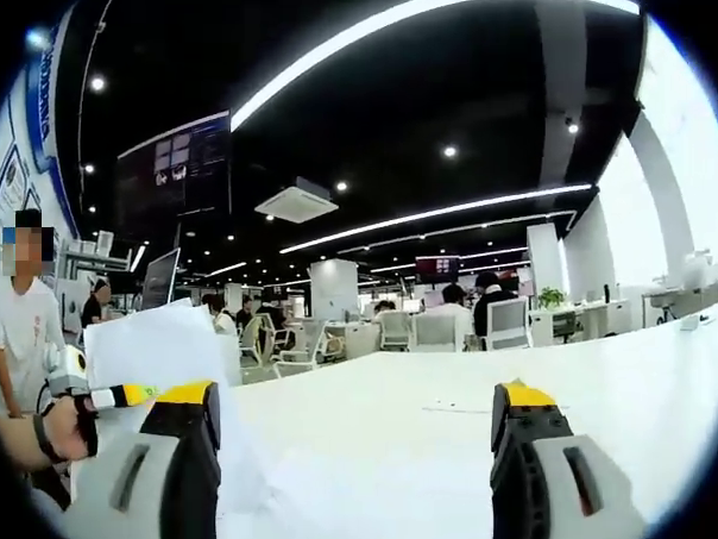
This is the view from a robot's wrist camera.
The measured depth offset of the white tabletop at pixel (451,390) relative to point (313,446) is 21 cm.
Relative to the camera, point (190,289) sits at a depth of 488 cm.
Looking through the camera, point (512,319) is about 201 cm away.
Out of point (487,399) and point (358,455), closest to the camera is point (358,455).
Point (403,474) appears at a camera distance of 21 cm.
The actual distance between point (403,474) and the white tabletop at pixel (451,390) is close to 33 cm.
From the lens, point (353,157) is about 300 cm away.
